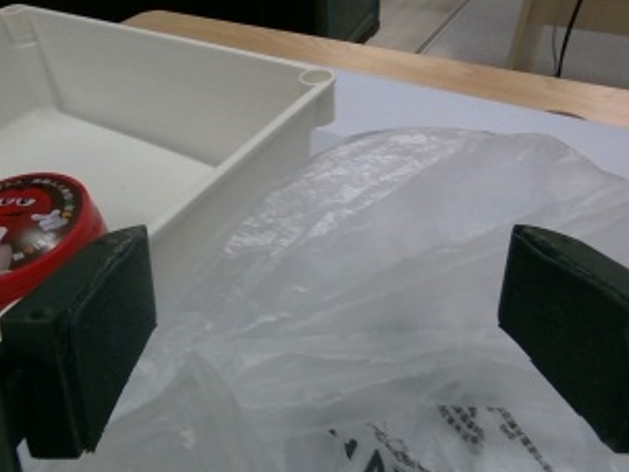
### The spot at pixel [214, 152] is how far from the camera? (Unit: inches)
about 12.3 inches

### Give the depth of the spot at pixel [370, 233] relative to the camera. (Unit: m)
about 0.166 meters

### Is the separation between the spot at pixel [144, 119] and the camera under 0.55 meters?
yes

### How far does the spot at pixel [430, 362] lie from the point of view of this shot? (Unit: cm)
about 15.8 centimeters

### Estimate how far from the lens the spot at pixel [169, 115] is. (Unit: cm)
about 31.8 centimeters

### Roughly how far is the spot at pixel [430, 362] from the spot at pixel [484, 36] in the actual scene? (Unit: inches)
about 84.9 inches

